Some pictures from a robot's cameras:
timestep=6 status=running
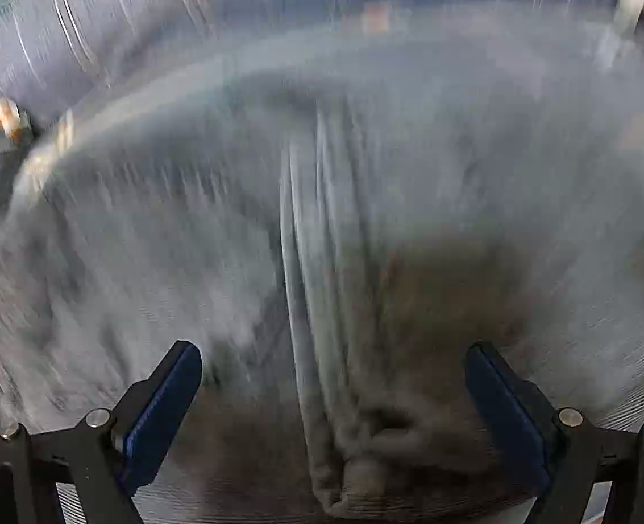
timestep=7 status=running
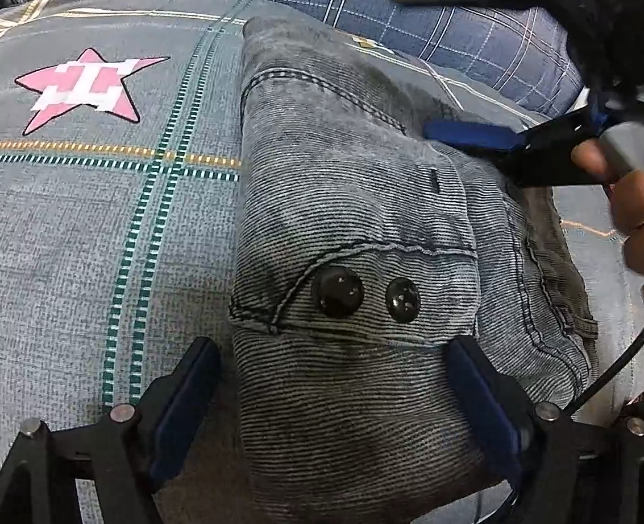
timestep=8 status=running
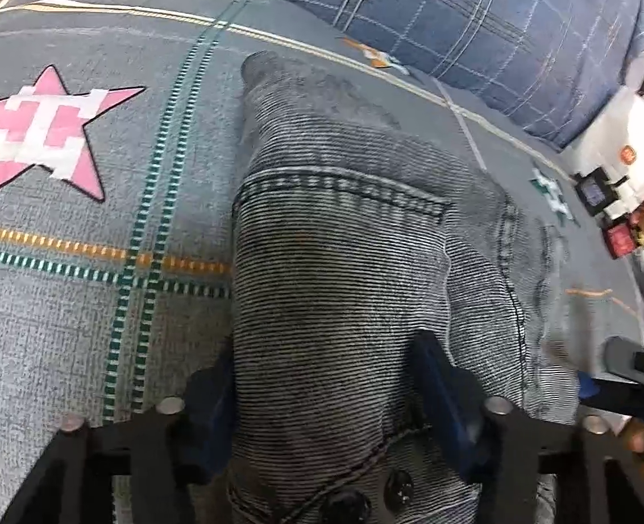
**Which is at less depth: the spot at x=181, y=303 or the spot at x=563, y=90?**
spot at x=181, y=303

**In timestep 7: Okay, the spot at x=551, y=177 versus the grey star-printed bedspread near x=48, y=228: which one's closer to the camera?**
grey star-printed bedspread near x=48, y=228

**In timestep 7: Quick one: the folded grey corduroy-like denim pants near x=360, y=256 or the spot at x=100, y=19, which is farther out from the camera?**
spot at x=100, y=19

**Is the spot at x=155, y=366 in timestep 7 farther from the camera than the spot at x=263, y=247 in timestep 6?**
No.

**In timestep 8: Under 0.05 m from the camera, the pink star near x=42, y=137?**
No.

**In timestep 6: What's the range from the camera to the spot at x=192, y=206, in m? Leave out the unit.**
0.152

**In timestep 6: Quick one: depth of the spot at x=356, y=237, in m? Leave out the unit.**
0.139

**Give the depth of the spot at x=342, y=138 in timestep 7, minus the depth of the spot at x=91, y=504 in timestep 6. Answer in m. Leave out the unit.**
0.086

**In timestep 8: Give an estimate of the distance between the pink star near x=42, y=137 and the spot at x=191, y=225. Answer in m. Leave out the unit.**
0.093

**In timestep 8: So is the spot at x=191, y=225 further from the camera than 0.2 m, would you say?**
No.

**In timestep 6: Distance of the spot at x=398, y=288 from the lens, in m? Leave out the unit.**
0.131

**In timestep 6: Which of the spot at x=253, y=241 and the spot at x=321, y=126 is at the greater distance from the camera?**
spot at x=321, y=126

